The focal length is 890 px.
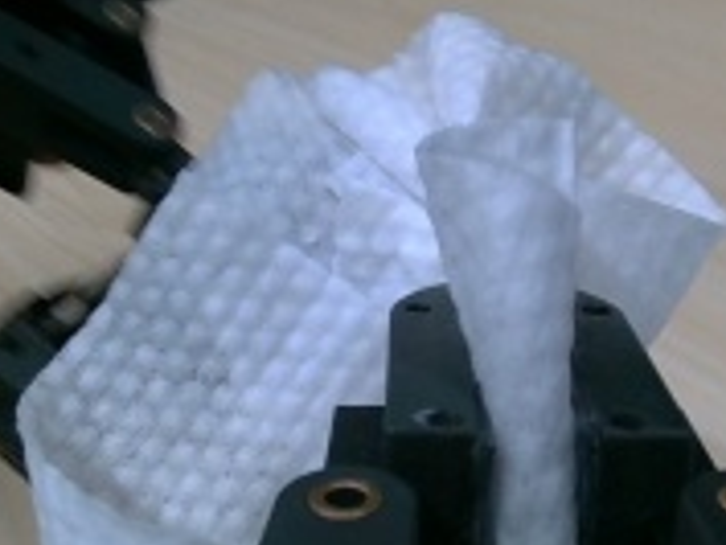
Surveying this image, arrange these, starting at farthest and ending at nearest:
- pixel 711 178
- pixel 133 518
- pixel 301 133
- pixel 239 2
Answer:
pixel 239 2 → pixel 711 178 → pixel 301 133 → pixel 133 518

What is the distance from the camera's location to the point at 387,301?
0.396 feet

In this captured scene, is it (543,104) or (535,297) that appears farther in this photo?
(543,104)

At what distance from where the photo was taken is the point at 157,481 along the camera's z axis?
0.112 metres

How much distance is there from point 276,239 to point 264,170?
0.013m

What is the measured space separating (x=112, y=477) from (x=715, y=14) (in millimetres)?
324

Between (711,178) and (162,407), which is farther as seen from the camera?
(711,178)

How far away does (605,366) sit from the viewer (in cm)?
8.6

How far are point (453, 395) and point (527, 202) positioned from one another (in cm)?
2.0

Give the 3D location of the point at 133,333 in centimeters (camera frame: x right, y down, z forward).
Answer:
(-3.0, 0.8, 11.9)

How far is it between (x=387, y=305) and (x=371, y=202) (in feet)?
0.055

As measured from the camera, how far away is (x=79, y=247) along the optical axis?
0.338 m

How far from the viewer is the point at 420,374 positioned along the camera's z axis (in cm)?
8.5

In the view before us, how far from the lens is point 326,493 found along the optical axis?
0.070 meters

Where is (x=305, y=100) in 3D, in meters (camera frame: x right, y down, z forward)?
(-0.009, -0.027, 0.144)

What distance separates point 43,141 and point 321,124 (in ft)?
0.201

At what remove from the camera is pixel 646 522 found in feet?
0.245

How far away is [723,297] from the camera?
0.235 metres

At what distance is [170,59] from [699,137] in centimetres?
27.1

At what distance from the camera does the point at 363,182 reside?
0.432 ft

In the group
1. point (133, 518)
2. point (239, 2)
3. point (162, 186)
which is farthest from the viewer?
point (239, 2)

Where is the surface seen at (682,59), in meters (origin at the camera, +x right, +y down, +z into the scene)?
(0.122, -0.081, 0.334)
